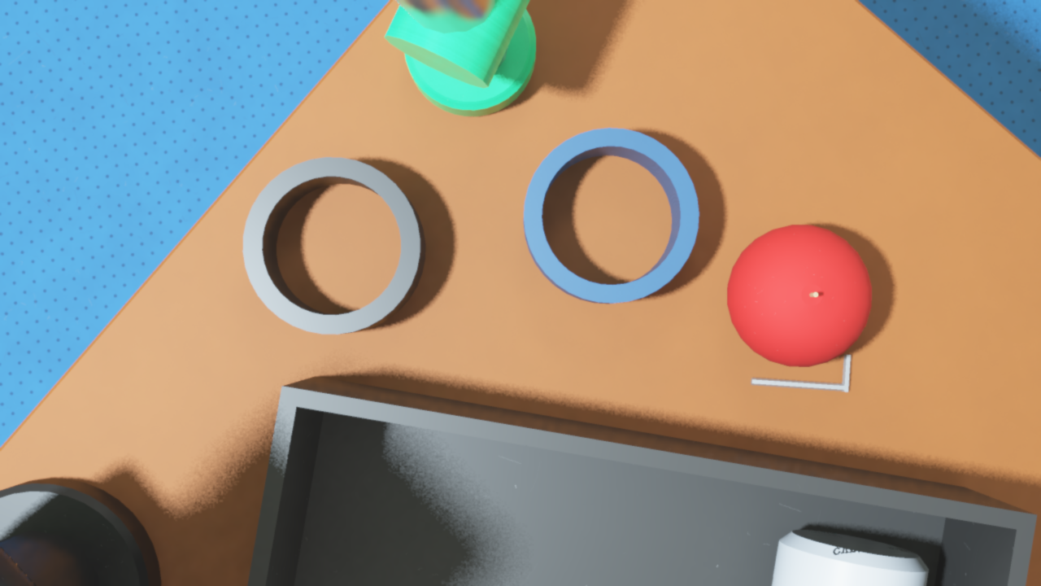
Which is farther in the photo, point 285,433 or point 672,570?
point 672,570

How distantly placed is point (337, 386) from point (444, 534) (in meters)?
0.115

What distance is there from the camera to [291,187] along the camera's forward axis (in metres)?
0.809

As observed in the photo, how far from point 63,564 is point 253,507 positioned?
0.116m

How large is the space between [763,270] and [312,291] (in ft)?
0.847

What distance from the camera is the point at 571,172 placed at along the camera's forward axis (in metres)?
0.857

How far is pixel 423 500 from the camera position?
851 mm

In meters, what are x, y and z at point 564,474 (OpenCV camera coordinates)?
(0.025, 0.104, 0.851)

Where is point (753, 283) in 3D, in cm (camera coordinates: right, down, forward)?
(12.5, -0.5, 79.4)

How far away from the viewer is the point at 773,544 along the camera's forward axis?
2.791 ft

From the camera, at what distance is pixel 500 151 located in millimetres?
857

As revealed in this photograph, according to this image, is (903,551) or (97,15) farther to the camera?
(97,15)

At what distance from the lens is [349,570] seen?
0.850 m

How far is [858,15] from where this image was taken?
33.79 inches

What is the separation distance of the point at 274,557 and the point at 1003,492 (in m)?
0.417

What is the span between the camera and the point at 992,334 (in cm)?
85.5

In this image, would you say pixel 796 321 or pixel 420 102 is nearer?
pixel 796 321
